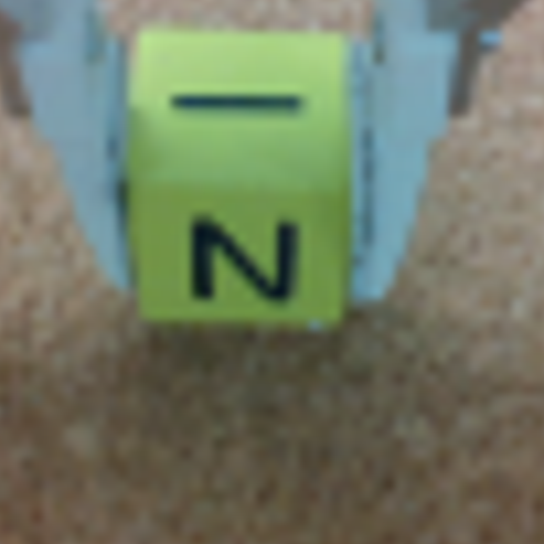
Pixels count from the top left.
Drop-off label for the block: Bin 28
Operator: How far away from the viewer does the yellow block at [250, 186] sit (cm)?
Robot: 17.1 cm
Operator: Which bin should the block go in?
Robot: The block should go in bin 28.
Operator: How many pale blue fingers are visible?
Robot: There are two pale blue fingers.
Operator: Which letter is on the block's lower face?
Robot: N
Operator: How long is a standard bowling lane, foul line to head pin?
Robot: 60 feet (about 18.3 m)
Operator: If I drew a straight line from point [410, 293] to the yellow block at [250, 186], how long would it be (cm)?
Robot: 4.5 cm
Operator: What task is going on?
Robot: Grasping
